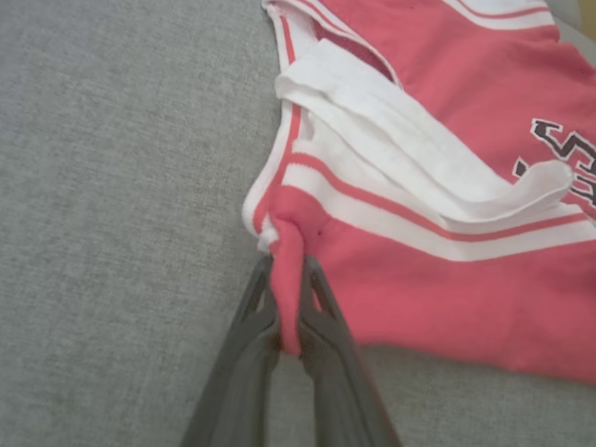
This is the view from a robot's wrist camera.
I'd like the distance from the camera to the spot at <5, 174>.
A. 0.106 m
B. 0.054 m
A. 0.106 m

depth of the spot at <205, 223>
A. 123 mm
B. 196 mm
A. 123 mm

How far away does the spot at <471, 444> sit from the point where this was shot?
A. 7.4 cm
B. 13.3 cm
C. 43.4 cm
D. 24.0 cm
B. 13.3 cm

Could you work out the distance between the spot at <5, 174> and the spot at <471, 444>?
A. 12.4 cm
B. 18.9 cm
B. 18.9 cm

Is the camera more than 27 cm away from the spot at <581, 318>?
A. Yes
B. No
B. No

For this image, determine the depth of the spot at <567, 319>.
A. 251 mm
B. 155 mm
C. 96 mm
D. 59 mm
B. 155 mm

